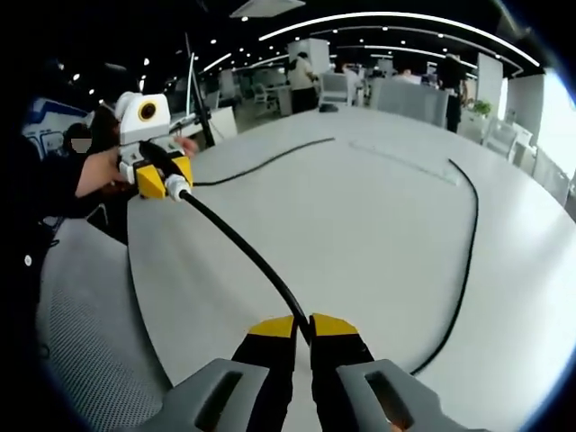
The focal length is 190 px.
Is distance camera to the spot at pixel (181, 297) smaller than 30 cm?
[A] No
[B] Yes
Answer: B
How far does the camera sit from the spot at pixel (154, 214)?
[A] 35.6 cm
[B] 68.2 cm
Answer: A
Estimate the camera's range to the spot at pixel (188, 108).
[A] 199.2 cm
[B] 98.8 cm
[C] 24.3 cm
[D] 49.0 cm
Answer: D
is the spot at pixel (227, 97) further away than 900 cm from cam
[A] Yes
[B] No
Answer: B
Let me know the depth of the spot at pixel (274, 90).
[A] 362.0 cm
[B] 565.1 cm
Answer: A
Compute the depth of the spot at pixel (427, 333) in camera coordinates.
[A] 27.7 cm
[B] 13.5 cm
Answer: B
